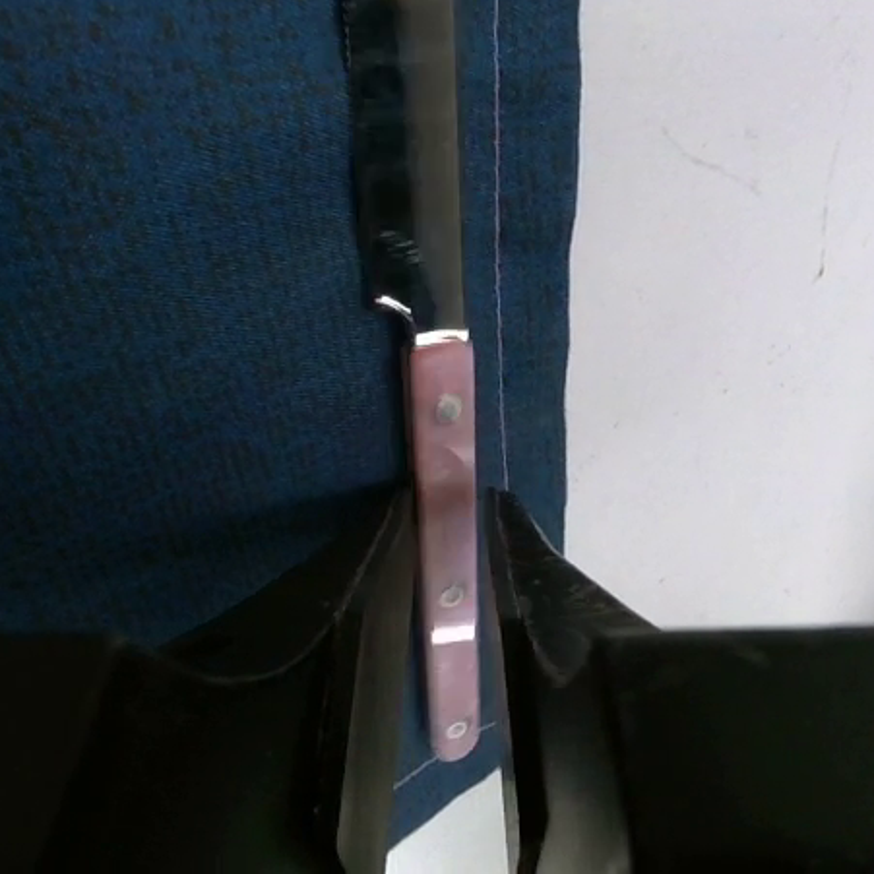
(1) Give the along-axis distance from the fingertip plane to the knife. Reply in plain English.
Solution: In the pointing direction, the distance still to close between the jaws and the knife is 27 millimetres.
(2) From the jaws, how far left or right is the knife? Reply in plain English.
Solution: The TCP must translate sideways to align with the knife, by 5 millimetres left.
